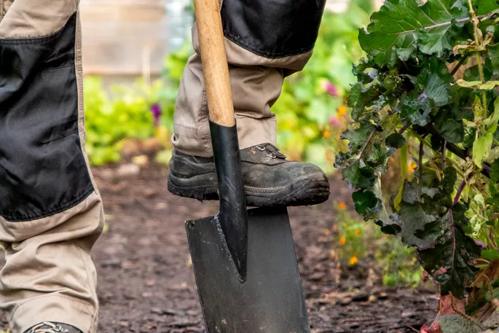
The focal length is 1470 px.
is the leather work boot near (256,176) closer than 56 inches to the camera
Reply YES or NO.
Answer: NO.
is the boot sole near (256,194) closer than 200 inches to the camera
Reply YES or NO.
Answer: YES.
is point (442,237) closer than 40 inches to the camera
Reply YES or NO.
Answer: NO.
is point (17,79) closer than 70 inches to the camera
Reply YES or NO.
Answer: NO.
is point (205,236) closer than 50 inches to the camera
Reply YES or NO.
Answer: NO.
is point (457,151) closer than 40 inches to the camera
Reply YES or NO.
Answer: NO.
